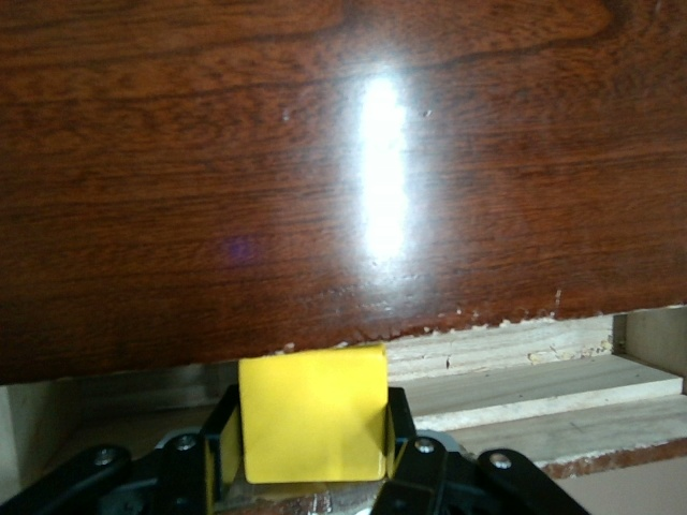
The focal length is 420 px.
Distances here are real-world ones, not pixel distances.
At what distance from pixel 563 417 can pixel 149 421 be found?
193 mm

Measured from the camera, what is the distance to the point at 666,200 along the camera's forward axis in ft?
0.480

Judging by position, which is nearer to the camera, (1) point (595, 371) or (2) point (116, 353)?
(2) point (116, 353)

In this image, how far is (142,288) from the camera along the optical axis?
4.48 inches

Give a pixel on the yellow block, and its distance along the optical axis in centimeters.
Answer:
[312, 412], 14.2 centimeters

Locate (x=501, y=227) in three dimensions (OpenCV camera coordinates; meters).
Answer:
(0.050, -0.010, 0.134)

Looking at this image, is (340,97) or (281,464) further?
(281,464)

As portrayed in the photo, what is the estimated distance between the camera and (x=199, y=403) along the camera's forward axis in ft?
0.660

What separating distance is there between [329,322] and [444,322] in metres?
0.037

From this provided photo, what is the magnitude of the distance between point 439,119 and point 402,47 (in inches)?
0.94

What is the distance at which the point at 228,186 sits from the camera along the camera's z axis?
0.380 feet

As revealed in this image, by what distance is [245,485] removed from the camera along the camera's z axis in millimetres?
146

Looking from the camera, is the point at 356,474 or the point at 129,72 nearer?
the point at 129,72

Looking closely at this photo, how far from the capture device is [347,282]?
12.5 centimetres

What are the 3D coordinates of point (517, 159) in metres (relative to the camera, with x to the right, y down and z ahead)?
(0.055, -0.032, 0.133)

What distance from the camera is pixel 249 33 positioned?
11.4cm

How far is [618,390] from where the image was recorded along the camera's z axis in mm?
209

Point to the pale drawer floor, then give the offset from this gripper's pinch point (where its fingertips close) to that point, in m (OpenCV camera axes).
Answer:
(537, 402), offset (0.103, 0.010, 0.035)

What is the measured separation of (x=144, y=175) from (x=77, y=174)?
17 millimetres
